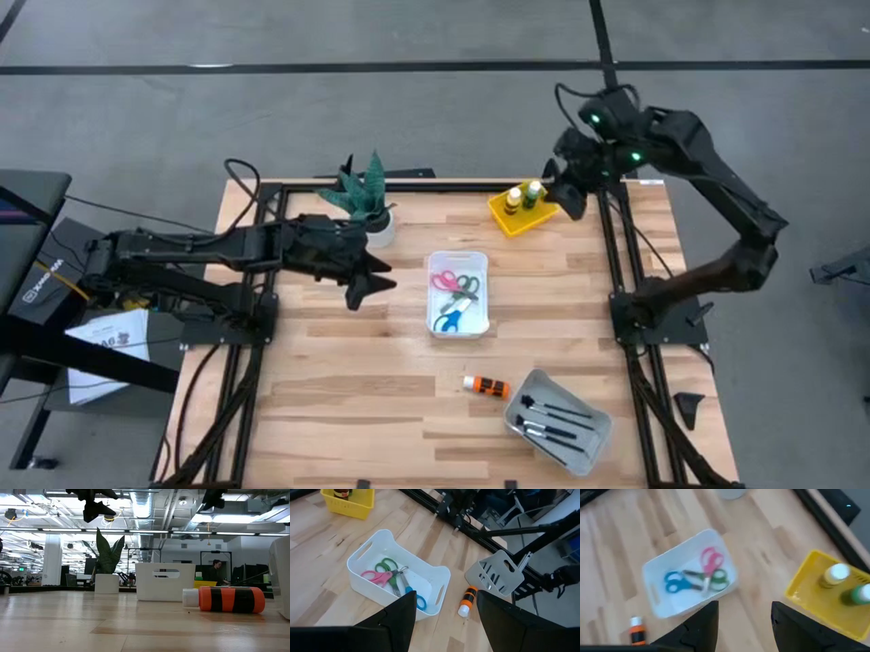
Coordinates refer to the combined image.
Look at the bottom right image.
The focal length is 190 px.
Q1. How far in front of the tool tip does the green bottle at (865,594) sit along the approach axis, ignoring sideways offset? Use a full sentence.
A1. The forward distance from the fingertips along the gripper's pointing direction to the green bottle at (865,594) is 16.8 centimetres.

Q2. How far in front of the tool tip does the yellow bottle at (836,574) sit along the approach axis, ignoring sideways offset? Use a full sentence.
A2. The forward distance from the fingertips along the gripper's pointing direction to the yellow bottle at (836,574) is 19.3 centimetres.

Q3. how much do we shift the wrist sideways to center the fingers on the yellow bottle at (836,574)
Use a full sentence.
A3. The lateral move that lines the hand up with the yellow bottle at (836,574) is 16.9 centimetres to the right.

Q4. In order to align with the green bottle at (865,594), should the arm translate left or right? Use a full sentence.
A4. From the hand's current position, the green bottle at (865,594) is to the right.

